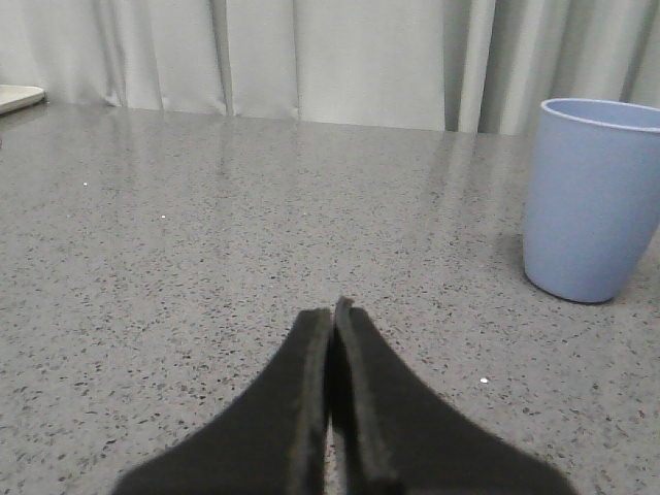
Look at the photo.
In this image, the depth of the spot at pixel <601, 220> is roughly two hundred sixty-three millimetres.
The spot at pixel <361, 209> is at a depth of four hundred two millimetres.
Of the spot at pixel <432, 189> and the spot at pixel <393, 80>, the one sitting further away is the spot at pixel <393, 80>.
